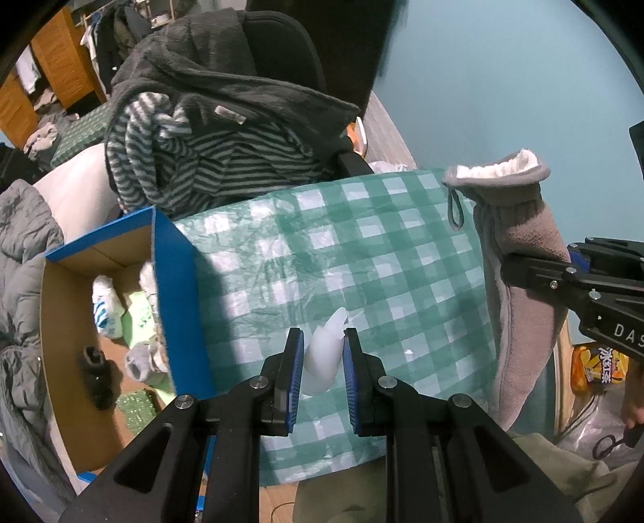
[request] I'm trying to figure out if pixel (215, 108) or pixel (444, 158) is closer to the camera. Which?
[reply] Closer: pixel (215, 108)
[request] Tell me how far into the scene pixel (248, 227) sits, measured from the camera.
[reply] I'd say 32.5 centimeters.
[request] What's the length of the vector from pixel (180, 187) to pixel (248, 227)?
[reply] About 25.3 centimeters.
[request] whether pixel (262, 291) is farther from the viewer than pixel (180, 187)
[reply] No
